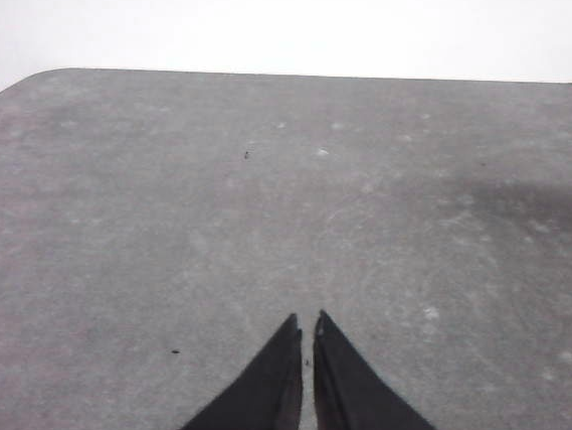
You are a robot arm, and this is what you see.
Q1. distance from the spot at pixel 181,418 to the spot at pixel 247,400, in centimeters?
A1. Around 16.1 centimeters

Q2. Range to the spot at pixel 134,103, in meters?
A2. Around 0.592 meters

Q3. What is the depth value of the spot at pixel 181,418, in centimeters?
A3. Around 22.3 centimeters

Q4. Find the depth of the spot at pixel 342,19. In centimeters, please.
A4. Around 64.7 centimeters

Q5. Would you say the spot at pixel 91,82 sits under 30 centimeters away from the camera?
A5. No

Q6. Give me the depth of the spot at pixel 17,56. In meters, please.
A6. Around 0.705 meters

